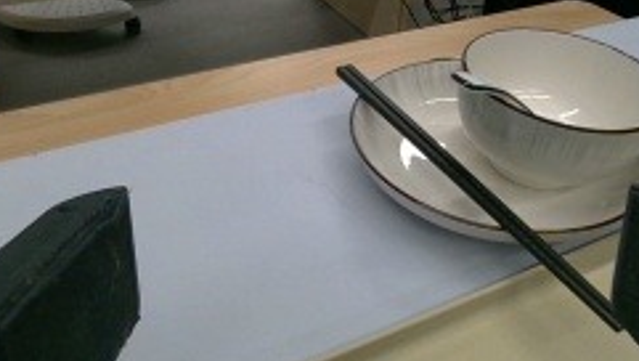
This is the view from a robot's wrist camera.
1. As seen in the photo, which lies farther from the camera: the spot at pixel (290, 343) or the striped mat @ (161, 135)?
I can't answer that: there isn't a striped mat in the photo.
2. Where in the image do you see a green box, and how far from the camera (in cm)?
This image doesn't seem to have a green box in it.
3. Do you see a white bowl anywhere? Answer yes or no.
Yes.
